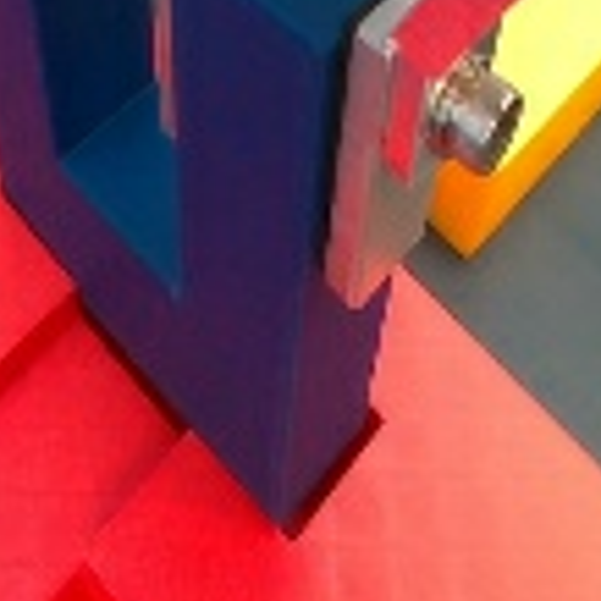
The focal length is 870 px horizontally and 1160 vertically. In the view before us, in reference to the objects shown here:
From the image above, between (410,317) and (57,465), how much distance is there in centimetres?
9.2

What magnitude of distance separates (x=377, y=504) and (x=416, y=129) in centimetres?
9.9

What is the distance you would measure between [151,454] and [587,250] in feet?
0.580

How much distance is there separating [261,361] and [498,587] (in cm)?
7.3

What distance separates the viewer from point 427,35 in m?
0.112

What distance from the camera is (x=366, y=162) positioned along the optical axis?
122 millimetres

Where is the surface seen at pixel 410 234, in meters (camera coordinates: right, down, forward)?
(0.017, -0.008, 0.141)

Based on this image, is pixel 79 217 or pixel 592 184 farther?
pixel 592 184

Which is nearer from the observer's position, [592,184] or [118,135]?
[118,135]

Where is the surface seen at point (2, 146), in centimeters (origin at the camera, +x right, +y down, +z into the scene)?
(-7.4, -2.9, 21.0)

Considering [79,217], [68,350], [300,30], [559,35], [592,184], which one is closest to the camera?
[300,30]

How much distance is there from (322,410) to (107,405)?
0.207 feet

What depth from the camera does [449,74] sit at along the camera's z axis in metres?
0.113

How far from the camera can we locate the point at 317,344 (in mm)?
156

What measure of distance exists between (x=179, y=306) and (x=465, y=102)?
8.0 cm

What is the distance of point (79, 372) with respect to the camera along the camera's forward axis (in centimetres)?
21.3

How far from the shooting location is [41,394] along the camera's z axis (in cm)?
20.9

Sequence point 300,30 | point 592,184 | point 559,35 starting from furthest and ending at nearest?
point 592,184
point 559,35
point 300,30

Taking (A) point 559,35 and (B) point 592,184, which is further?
(B) point 592,184

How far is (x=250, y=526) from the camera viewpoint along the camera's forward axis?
0.631 ft

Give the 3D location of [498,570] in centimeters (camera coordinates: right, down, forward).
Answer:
(4.4, 4.6, 19.6)

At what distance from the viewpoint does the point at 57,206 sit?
0.652ft

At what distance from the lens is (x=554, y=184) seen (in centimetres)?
32.3
